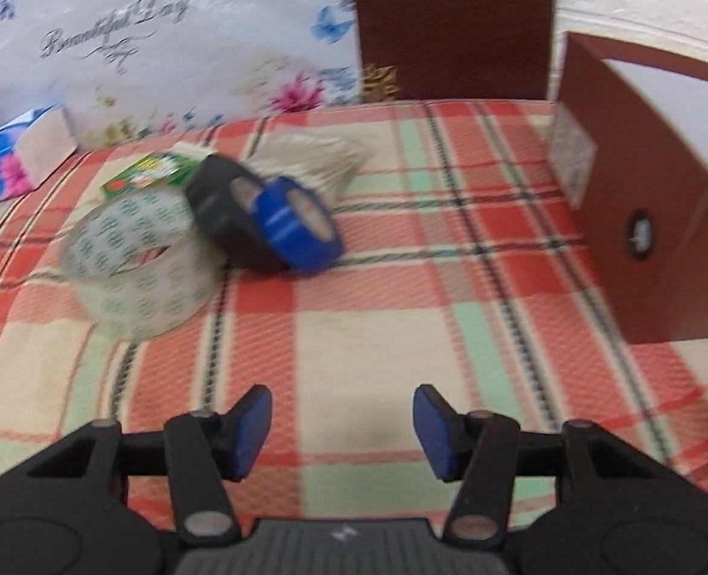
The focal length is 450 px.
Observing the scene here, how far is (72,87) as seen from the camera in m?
0.375

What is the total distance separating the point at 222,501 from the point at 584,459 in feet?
0.226

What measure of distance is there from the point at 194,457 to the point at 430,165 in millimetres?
292

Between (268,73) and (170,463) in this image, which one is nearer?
(170,463)

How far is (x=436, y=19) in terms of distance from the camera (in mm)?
373

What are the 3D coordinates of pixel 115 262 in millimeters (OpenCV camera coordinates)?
(-154, -17, 263)

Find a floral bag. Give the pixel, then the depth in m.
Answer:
(142, 32), 0.351 m

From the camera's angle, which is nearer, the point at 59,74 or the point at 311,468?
the point at 311,468

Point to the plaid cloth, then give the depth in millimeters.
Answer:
(353, 334), 221 millimeters

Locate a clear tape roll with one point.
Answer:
[142, 268]

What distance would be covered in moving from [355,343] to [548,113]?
0.316 m

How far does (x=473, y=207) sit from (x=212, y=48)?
0.954 ft

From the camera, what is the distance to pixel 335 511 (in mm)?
157

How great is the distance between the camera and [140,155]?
37.4 centimetres

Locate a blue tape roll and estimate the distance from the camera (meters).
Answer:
(296, 225), 0.227 meters

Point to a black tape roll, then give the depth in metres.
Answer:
[223, 213], 0.216 metres

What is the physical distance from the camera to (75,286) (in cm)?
20.0

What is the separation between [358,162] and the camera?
1.044 ft

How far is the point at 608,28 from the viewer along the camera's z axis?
15.44 inches

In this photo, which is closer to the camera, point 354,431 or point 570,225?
point 354,431

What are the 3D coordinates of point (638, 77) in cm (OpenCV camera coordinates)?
(21.1, -15.4, 25.7)

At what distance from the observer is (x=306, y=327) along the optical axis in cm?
22.5
